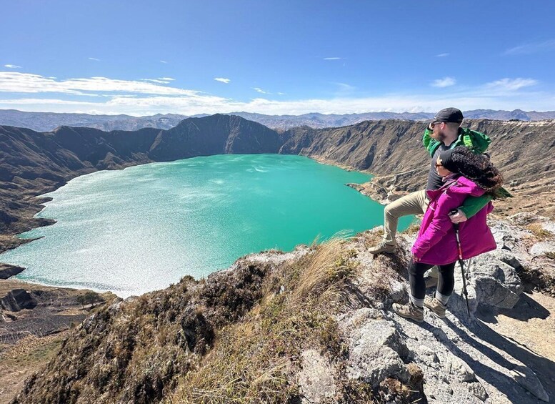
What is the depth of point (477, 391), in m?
3.44
